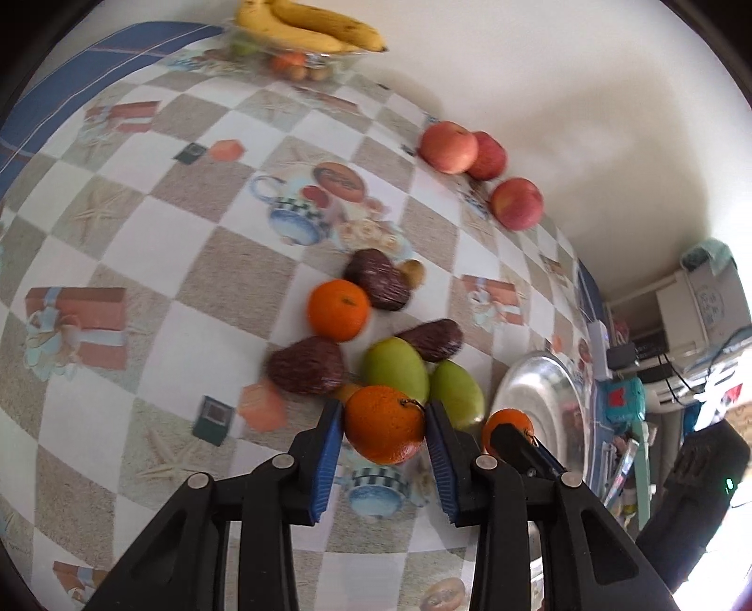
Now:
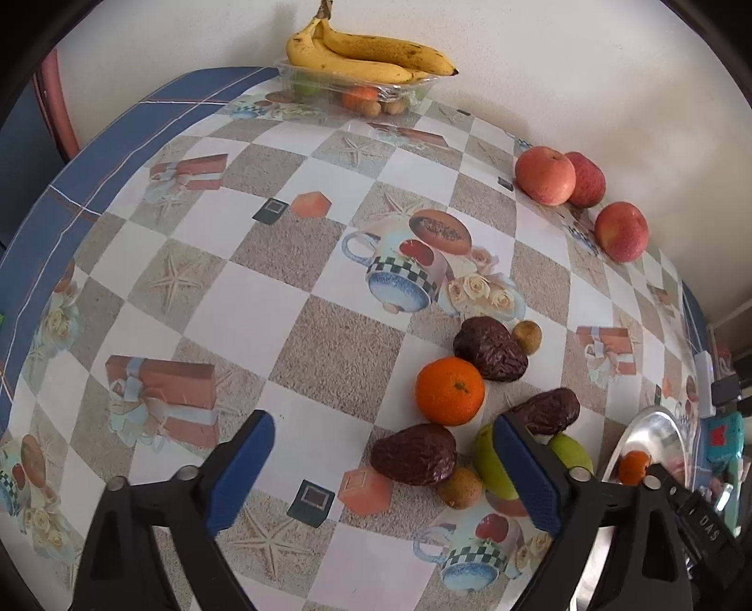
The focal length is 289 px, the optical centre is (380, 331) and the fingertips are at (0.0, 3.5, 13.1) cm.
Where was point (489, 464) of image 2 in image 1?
[377, 373]
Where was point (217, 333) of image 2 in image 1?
[130, 258]
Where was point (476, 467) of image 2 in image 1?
[365, 382]
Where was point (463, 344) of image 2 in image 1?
[350, 271]
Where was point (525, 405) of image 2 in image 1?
[410, 332]
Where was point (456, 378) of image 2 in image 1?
[344, 294]
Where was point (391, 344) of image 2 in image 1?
[285, 270]
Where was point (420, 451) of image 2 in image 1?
[311, 356]
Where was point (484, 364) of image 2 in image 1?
[369, 287]
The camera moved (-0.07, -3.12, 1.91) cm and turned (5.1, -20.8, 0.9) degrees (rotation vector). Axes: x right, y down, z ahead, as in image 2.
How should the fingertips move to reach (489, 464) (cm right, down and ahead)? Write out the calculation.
In image 1: (377, 373)
Lens distortion: too large to triangulate
Depth by eye ~ 13.6 cm
Right of the camera ~ 5.9 cm
Down from the camera ~ 7.2 cm
Offset = (right, down, depth) - fingertips = (5.9, 7.2, 13.6) - (0.0, 3.5, 13.1) = (5.9, 3.7, 0.5) cm
Between the fingers? no
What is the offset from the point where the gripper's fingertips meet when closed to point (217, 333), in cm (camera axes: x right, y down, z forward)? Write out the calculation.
In image 1: (130, 258)
Lens distortion: too large to triangulate
Depth by eye ~ 15.8 cm
Right of the camera ~ -10.1 cm
Down from the camera ~ 0.1 cm
Offset = (right, down, depth) - fingertips = (-10.1, 0.1, 15.8) - (0.0, 3.5, 13.1) = (-10.1, -3.4, 2.7) cm
Between the fingers? no
